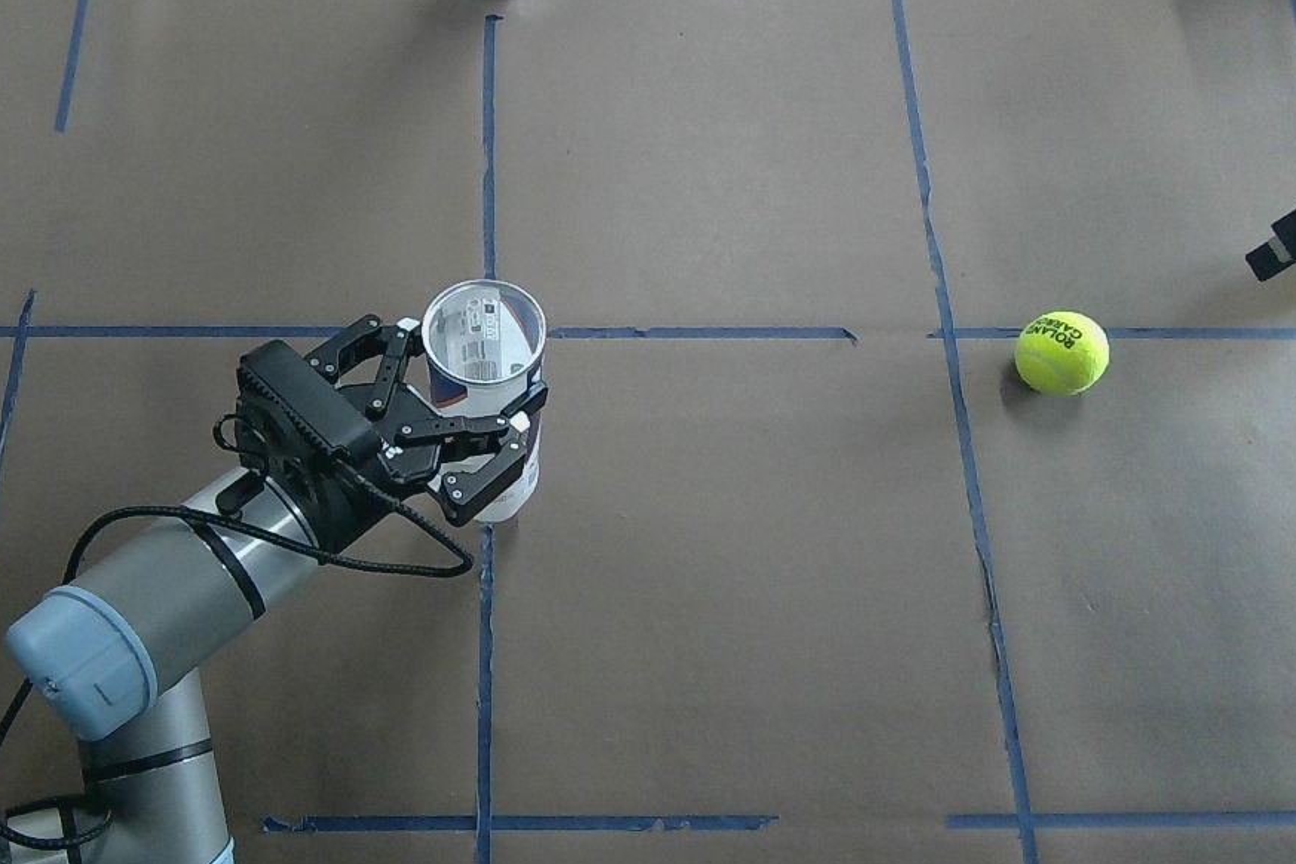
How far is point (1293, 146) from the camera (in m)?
0.974
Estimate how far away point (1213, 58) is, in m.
1.008
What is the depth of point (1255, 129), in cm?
97.7
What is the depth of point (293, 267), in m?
0.922
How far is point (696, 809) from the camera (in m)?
0.761
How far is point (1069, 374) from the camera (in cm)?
83.8
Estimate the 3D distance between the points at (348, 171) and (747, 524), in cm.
47.9
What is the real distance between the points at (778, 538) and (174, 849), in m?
0.498
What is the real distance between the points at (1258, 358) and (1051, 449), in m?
0.212
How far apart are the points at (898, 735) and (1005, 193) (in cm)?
50.6
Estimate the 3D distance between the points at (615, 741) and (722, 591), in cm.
14.5
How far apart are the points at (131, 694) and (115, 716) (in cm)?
1.5
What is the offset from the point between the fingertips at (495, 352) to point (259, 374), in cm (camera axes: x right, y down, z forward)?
-11.7, 2.5, -14.1
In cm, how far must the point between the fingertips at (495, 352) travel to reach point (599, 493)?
22.1
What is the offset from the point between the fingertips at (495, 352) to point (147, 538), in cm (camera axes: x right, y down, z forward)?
-17.9, 10.9, -12.7
